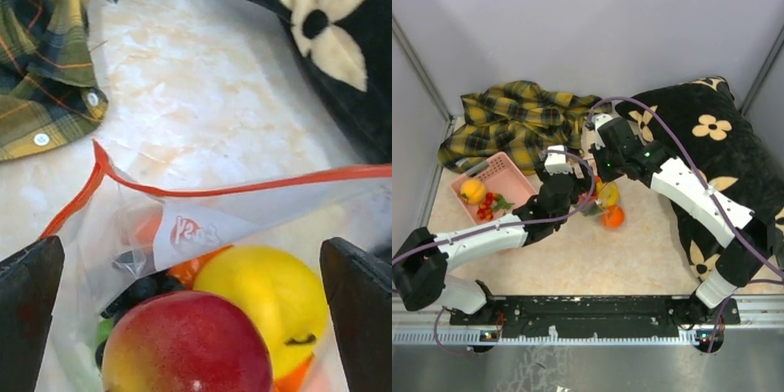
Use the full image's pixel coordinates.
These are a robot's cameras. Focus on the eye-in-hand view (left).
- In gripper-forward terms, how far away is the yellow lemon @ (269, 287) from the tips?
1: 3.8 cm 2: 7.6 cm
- 1
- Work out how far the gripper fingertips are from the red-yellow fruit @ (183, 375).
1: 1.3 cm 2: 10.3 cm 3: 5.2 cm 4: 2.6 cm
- 3
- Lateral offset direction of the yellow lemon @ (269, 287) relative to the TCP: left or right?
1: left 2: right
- 2
